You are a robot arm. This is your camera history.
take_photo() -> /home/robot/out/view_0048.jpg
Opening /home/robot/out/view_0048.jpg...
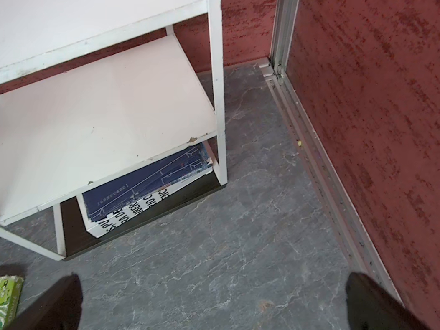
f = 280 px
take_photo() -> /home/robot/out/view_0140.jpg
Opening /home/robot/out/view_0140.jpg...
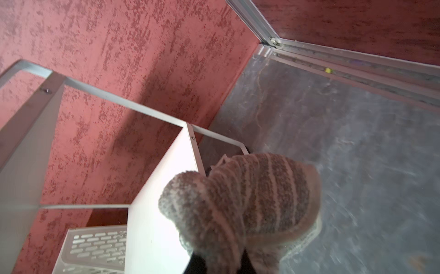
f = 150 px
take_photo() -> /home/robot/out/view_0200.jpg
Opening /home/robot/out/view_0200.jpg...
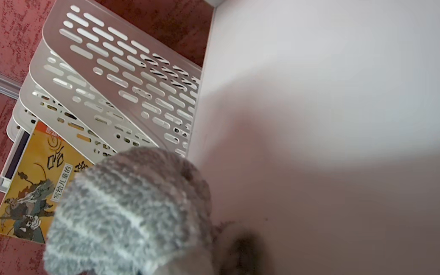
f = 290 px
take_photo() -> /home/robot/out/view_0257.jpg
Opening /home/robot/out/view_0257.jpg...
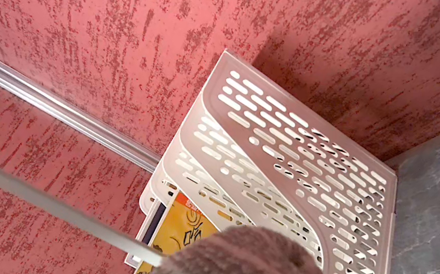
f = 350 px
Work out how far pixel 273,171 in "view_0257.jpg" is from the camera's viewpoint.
Roughly 35.7 centimeters.
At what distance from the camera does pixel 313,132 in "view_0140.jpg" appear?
About 27.9 centimeters from the camera.
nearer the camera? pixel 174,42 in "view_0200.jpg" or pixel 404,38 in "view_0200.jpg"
Pixel 404,38 in "view_0200.jpg" is the nearer one.
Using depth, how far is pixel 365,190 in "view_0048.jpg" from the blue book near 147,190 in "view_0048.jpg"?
About 36.3 centimeters, straight-line.
